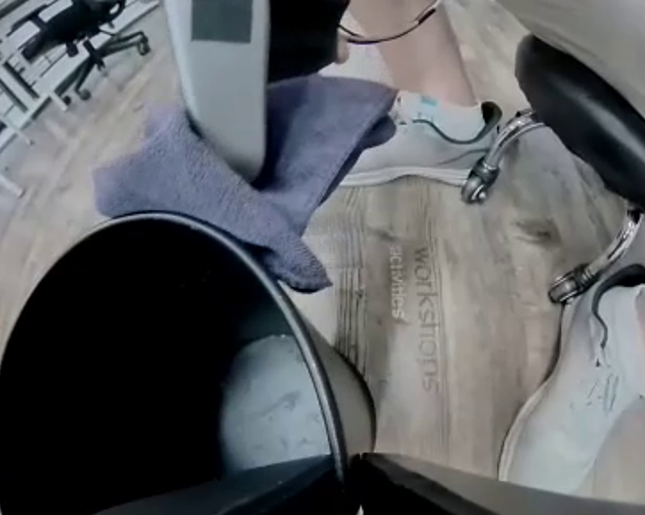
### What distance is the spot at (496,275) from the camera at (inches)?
12.5 in

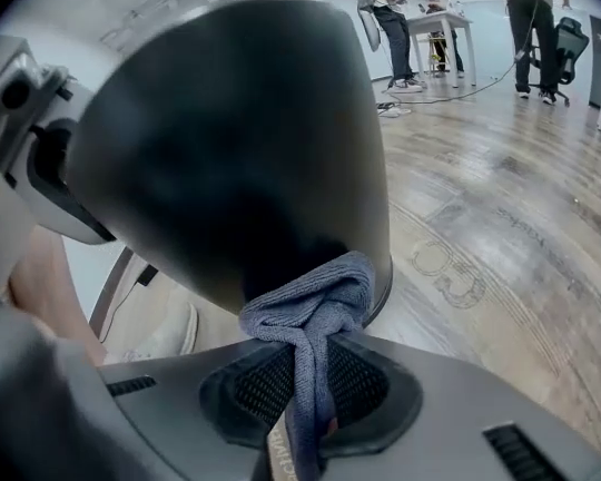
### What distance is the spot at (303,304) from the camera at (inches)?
4.0 in

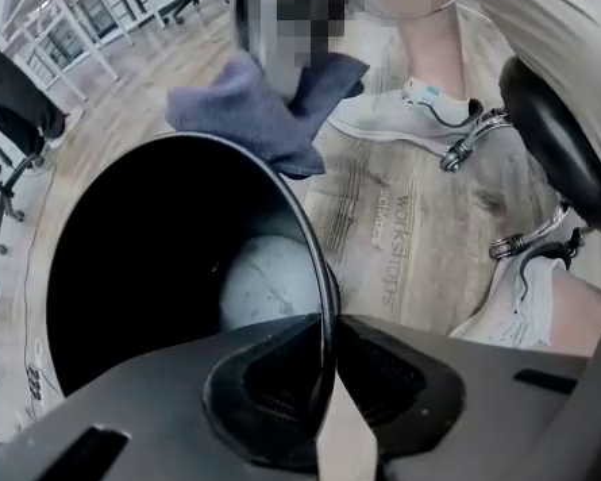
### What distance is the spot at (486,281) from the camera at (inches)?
10.4 in

